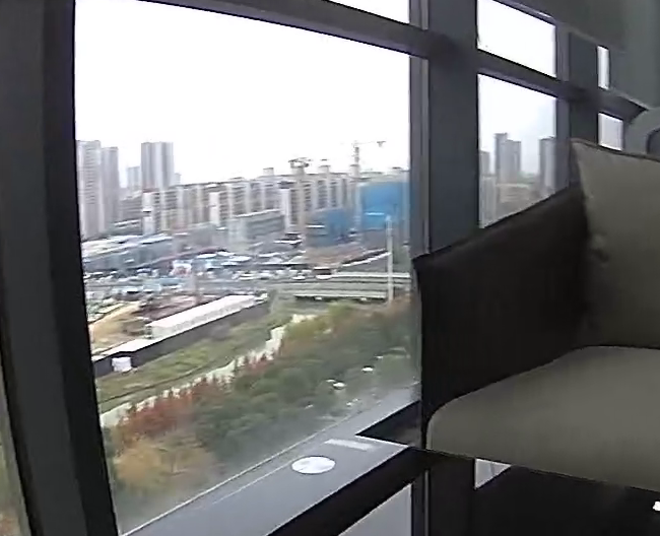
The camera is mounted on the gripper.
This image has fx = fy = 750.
viewer distance to the surface at column 465, row 278 = 3.7 feet.
viewer distance to the surface at column 489, row 19 = 8.9 feet.
viewer distance to the surface at column 655, row 82 = 15.1 feet.
viewer distance to the surface at column 504, row 212 = 9.4 feet.
viewer distance to the surface at column 426, row 32 = 7.7 feet.
